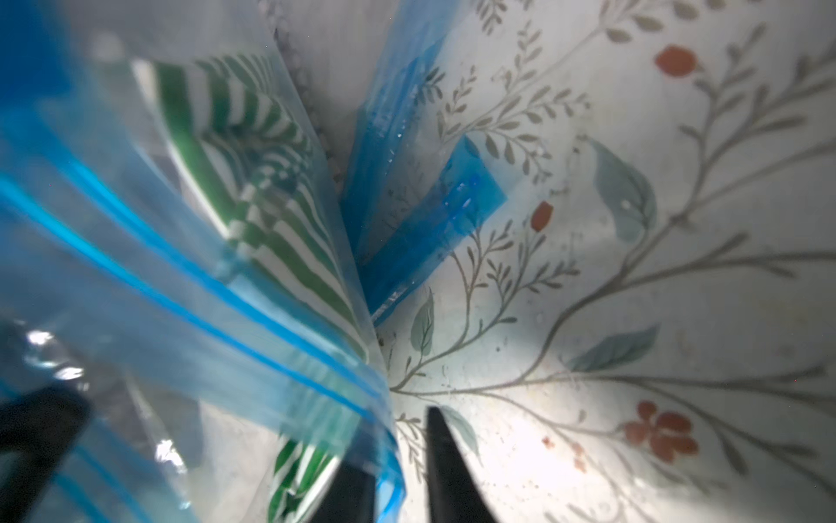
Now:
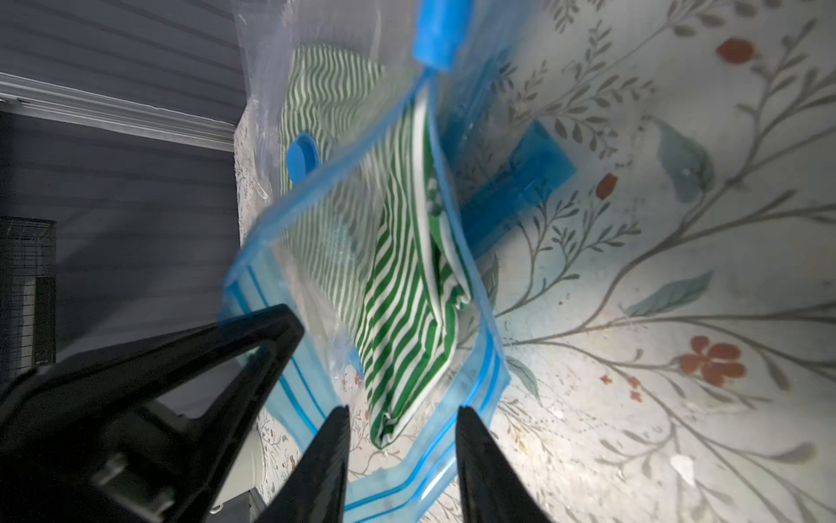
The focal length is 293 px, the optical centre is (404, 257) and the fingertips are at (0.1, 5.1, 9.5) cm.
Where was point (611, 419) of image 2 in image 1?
[554, 489]
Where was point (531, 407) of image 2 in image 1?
[472, 466]
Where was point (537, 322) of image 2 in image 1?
[475, 369]
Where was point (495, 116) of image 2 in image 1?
[423, 129]
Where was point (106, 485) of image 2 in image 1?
out of view
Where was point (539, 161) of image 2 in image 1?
[471, 183]
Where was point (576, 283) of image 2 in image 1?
[513, 327]
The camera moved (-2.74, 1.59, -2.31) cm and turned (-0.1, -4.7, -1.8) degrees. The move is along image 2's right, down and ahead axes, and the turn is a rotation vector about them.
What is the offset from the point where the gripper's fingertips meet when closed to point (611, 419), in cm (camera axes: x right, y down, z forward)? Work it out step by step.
Same point in image 1: (554, 489)
Lens distortion: small
With the camera's turn undone = (554, 489) rotated by (0.1, 4.7, 1.8) degrees = (578, 504)
Disparity in y = 504 − 419 = 85 px
Pixels from centre = 504 − 257 = 247 px
Depth = (focal length × move down − pixels from centre × move ahead) ÷ disparity = (293 × 1.59 − 247 × (-2.31)) ÷ 85 = (465.87 − (-570.57)) ÷ 85 = 1036.44 ÷ 85 = 12.2 cm
Right of the camera ≈ 8.6 cm
Down from the camera ≈ 6.3 cm
From the fingertips = (right, down, depth) − fingertips = (8.6, 6.3, 12.2) − (0.1, 5.1, 9.5) = (8.5, 1.2, 2.7) cm
Is that point where the fingertips would close? no
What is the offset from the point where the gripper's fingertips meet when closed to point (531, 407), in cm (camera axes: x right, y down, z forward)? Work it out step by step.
Same point in image 1: (472, 466)
Lens distortion: small
With the camera's turn undone = (472, 466) rotated by (0.1, 4.7, 1.8) degrees = (491, 472)
Disparity in y = 472 − 407 = 65 px
Pixels from centre = 472 − 257 = 215 px
Depth = (focal length × move down − pixels from centre × move ahead) ÷ disparity = (293 × 1.59 − 215 × (-2.31)) ÷ 65 = (465.87 − (-496.65)) ÷ 65 = 962.52 ÷ 65 = 14.8 cm
Right of the camera ≈ 6.4 cm
Down from the camera ≈ 7.1 cm
From the fingertips = (right, down, depth) − fingertips = (6.4, 7.1, 14.8) − (0.1, 5.1, 9.5) = (6.3, 2.0, 5.3) cm
Is that point where the fingertips would close? no
